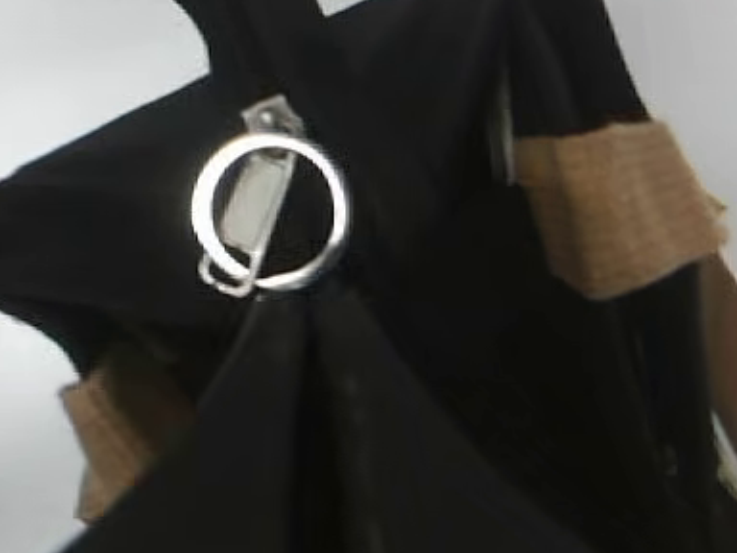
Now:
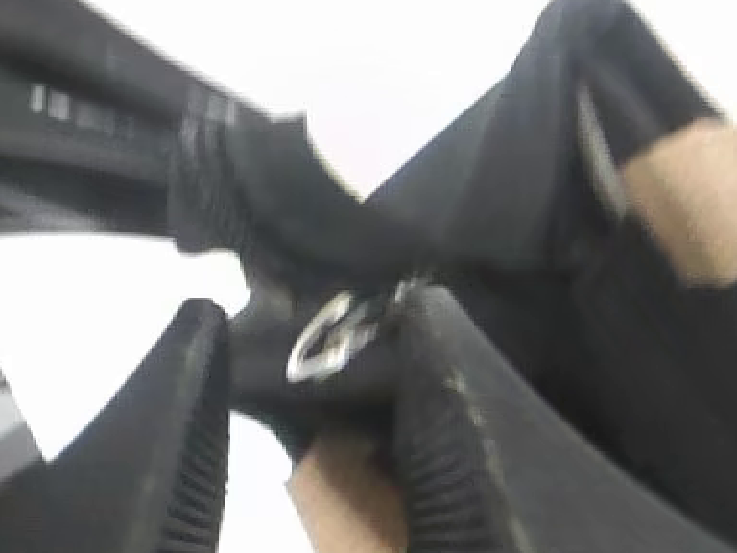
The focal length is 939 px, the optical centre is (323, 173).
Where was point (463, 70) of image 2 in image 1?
out of view
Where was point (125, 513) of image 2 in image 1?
on the gripper
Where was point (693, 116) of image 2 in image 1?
[611, 107]
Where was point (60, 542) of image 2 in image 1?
on the gripper
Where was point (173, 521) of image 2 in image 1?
on the gripper
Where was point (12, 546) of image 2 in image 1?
on the gripper
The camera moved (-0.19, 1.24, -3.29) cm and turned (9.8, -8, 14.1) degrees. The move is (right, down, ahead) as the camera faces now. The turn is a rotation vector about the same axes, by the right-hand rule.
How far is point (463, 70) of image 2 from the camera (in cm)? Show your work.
Match in image 1: out of view, so can't triangulate
Estimated depth ≈ 36.9 cm
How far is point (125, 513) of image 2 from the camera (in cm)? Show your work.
Match in image 1: it moves with the camera, so can't triangulate
Estimated depth ≈ 7.3 cm
